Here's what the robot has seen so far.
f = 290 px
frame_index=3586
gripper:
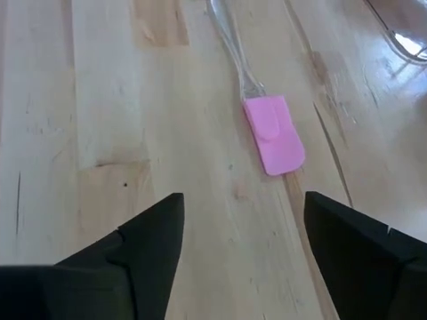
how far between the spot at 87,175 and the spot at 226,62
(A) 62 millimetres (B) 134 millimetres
(B) 134 millimetres
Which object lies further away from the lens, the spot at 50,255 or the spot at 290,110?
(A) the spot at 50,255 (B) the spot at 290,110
(B) the spot at 290,110
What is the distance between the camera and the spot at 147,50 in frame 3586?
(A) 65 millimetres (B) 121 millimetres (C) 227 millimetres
(C) 227 millimetres
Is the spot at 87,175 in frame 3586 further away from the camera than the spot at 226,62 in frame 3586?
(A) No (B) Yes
(A) No
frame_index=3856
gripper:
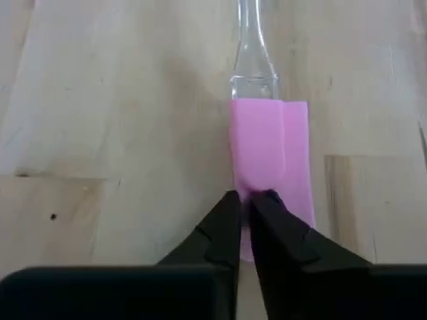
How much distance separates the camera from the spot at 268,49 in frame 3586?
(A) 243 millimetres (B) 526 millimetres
(A) 243 millimetres
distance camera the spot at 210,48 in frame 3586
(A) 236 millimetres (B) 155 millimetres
(A) 236 millimetres
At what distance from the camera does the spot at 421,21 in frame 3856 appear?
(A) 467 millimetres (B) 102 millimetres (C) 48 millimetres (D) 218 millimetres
(B) 102 millimetres
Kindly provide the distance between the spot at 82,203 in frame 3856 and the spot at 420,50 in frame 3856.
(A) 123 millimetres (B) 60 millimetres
(A) 123 millimetres
